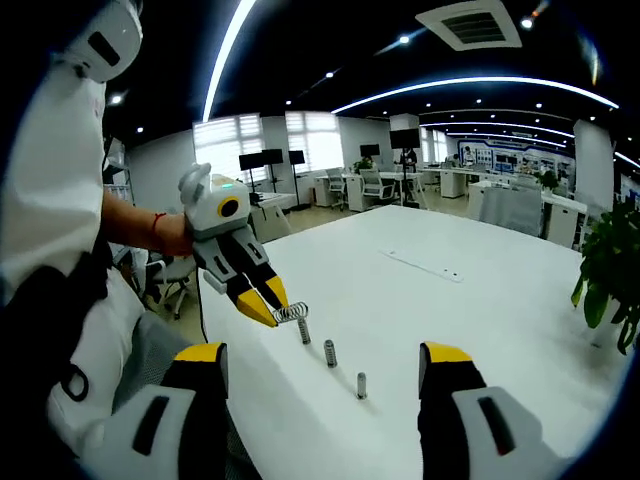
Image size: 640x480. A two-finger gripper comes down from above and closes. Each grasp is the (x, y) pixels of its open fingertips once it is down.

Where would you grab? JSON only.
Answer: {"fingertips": [[325, 365], [336, 344]]}

